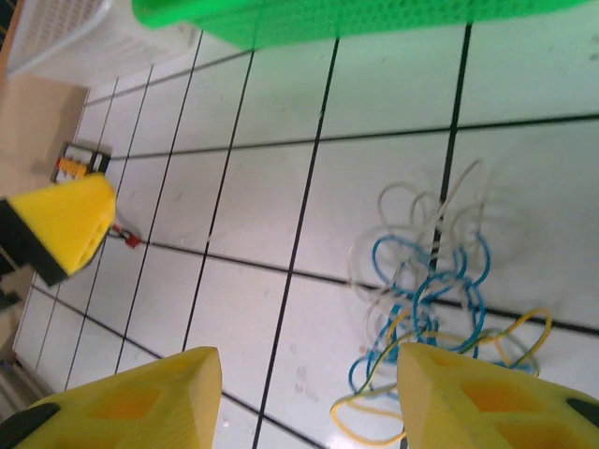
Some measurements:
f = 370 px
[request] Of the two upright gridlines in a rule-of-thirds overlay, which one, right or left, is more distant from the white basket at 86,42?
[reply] Right
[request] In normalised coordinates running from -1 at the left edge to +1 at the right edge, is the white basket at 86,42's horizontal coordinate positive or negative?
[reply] Negative
